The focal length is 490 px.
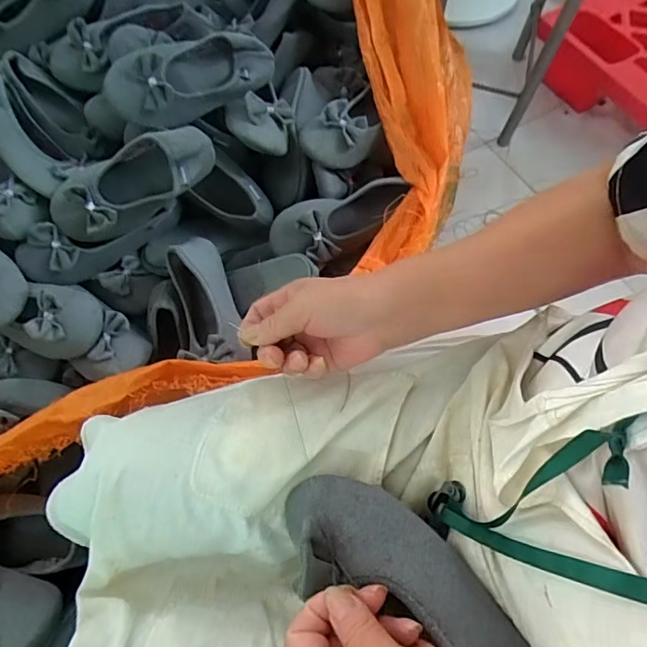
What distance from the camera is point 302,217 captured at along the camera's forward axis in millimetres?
683

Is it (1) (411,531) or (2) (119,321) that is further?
(2) (119,321)

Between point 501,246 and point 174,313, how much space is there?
1.552 feet

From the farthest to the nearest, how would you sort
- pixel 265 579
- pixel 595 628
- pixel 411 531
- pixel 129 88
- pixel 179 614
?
1. pixel 129 88
2. pixel 265 579
3. pixel 179 614
4. pixel 411 531
5. pixel 595 628

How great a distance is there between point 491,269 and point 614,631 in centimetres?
22.0

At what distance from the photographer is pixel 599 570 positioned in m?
0.212

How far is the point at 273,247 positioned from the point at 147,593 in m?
0.465

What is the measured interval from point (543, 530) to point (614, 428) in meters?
0.078

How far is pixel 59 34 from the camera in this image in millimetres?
782

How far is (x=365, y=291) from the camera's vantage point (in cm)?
35.6

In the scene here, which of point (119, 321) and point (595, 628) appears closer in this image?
point (595, 628)

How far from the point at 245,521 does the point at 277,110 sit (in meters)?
0.601

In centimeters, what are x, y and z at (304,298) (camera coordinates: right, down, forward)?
(-1.4, -1.8, 36.1)

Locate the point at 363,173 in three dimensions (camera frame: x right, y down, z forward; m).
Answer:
(0.068, -0.257, 0.840)

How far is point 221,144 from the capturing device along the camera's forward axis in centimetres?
76.0

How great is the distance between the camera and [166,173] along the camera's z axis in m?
0.702

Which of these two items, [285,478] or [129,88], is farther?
[129,88]

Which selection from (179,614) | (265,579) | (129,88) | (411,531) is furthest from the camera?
(129,88)

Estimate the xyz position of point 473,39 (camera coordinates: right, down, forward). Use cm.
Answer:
(42.5, -80.4, 138.7)

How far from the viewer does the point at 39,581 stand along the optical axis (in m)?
0.552

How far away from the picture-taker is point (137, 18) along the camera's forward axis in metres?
0.782

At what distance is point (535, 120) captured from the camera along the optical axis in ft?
3.813

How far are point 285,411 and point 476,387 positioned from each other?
149mm
